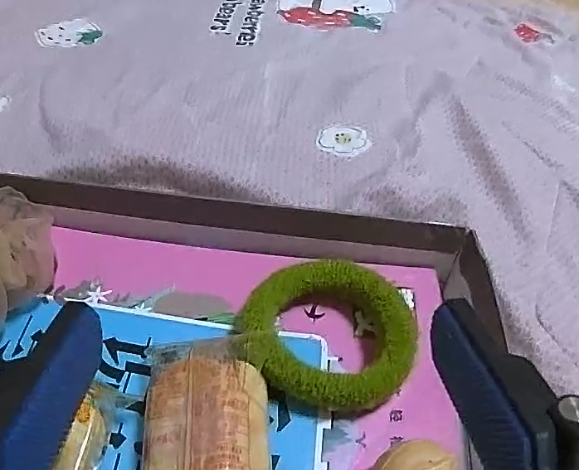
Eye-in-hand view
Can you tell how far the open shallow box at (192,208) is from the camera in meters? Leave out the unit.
0.265
